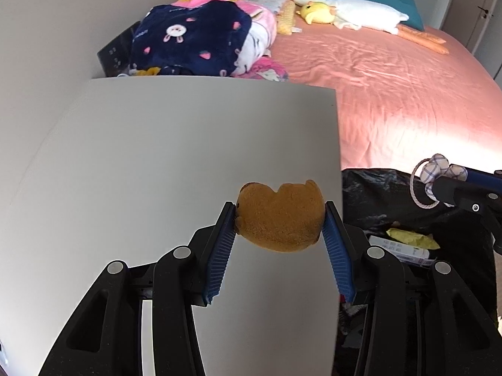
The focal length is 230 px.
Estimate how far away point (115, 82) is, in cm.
31.8
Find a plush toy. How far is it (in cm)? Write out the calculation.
Pixel: (284, 220)
Edge pixels: (235, 219), (324, 215)
Size in pixels = √((324 − 235)² + (219 − 215)²) = 89 px
Actual size ≈ 4.4 cm
Depth = focal length × actual size ÷ size in pixels = 230 × 4.4 ÷ 89 = 11.4 cm
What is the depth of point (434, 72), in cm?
96.1
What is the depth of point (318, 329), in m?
0.15
